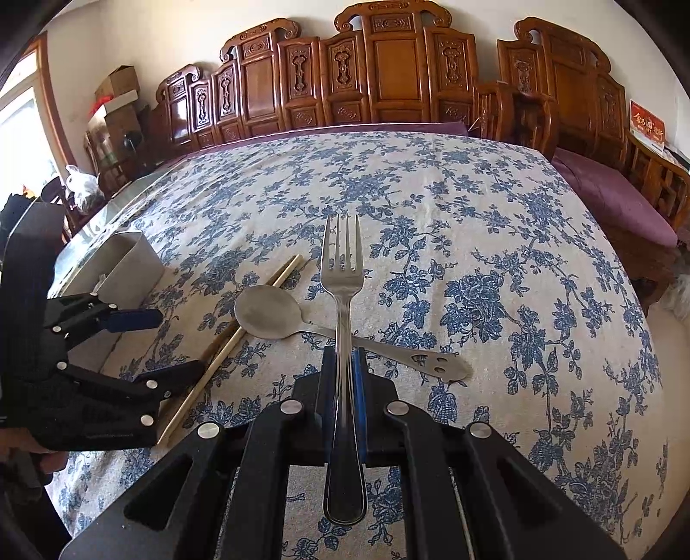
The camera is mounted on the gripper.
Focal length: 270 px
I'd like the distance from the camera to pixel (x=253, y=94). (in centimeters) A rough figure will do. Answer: 107 cm
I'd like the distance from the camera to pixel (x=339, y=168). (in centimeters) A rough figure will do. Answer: 37 cm
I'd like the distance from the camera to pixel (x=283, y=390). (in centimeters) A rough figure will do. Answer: 15 cm
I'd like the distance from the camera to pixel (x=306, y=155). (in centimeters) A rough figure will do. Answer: 44 cm
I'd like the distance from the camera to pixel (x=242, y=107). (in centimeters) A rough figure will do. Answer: 113 cm
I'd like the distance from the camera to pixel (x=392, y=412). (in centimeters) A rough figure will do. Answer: 8 cm
